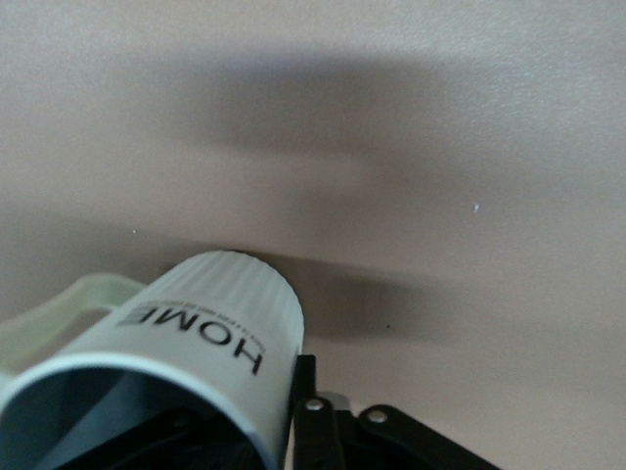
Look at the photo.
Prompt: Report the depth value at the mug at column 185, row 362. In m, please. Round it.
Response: 0.11 m

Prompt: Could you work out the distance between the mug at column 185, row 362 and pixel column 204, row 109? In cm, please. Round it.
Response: 11 cm

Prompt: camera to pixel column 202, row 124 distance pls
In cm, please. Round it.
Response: 17 cm

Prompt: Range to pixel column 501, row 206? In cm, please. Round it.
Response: 16 cm

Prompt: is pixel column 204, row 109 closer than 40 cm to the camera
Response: yes

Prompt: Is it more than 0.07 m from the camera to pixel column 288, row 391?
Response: yes

